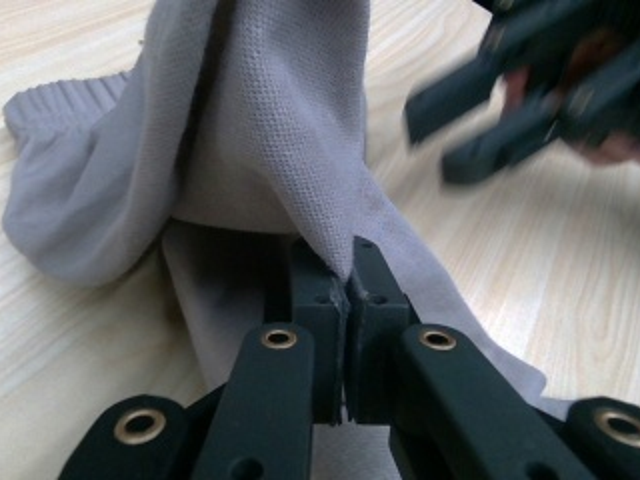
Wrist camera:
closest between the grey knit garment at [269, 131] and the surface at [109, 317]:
grey knit garment at [269, 131]
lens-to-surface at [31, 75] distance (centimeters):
21.1
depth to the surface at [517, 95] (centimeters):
21.9
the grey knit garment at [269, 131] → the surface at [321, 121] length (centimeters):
1.5
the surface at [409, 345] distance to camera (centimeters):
7.1
